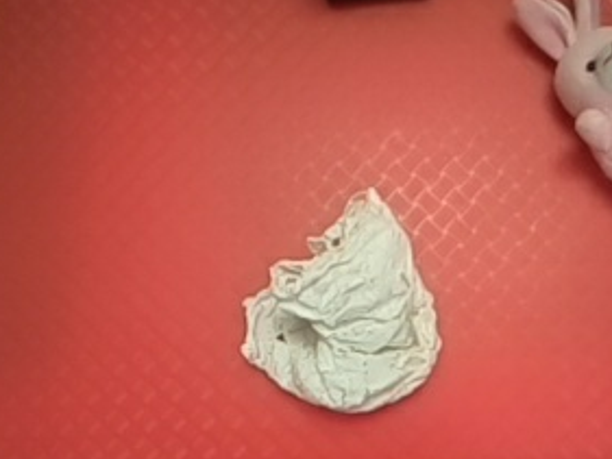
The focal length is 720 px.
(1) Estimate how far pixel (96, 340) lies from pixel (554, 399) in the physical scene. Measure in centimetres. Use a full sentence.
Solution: In the real scene, pixel (554, 399) and pixel (96, 340) are separated by 18.1 centimetres, point to point.
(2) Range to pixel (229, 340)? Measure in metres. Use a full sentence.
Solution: Pixel (229, 340) lies at roughly 0.286 metres from the camera.
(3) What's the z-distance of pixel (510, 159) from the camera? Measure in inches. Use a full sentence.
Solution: The distance between the lens and pixel (510, 159) is 11.4 inches.
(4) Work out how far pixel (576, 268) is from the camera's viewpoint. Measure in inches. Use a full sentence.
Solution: In this image, the depth of pixel (576, 268) is roughly 10.9 inches.
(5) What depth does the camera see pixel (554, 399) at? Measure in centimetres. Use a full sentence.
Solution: Pixel (554, 399) sits 26.6 centimetres from the camera.
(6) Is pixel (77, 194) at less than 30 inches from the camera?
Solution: Yes.
